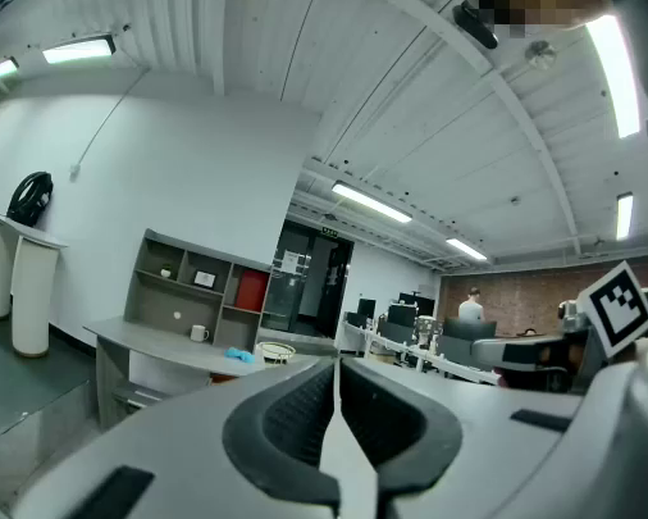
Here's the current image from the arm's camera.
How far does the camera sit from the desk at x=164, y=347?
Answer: 0.81 metres
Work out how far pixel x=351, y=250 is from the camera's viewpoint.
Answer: 4.58 metres
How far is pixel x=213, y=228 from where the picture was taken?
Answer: 1.29 metres
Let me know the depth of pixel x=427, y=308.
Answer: 4.78 metres
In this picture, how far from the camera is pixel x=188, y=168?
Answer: 1.26 metres
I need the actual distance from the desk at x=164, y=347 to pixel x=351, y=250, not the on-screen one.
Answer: 4.11 metres
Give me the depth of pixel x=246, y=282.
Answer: 1.29 metres
